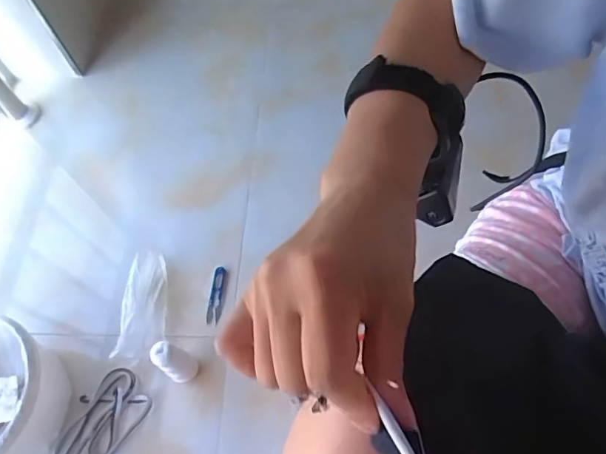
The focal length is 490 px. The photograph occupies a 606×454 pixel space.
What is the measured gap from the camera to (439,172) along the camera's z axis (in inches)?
12.47

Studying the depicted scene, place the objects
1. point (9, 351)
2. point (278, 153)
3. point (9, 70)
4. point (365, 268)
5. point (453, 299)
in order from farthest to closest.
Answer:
point (9, 70)
point (278, 153)
point (9, 351)
point (453, 299)
point (365, 268)

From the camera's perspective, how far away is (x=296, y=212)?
3.086 feet

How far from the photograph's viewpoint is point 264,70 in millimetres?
1094

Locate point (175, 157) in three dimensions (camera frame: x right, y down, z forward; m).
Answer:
(-0.266, -0.147, 1.036)

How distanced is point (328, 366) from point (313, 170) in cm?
76.8

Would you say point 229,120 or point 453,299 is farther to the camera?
point 229,120

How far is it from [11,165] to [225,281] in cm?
53.4

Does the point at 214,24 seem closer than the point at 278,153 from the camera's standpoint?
No

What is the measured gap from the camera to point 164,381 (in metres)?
0.79

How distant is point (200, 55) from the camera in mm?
1103

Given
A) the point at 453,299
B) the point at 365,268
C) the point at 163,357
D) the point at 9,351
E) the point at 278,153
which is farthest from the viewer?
the point at 278,153

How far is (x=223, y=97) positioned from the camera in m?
1.03

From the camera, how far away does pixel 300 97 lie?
102.4cm

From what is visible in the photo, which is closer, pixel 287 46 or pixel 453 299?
pixel 453 299

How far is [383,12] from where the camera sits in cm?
115.4

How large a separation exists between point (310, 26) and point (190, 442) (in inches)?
36.09

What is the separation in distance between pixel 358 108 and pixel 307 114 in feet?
2.35

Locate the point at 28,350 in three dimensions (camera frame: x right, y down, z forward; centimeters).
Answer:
(-38.0, 17.1, 70.1)

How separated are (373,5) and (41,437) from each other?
1.09 m

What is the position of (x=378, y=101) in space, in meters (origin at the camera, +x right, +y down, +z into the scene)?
(0.044, -0.073, 0.282)

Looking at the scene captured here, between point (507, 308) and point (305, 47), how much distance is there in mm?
930

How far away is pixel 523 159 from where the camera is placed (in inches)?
40.51
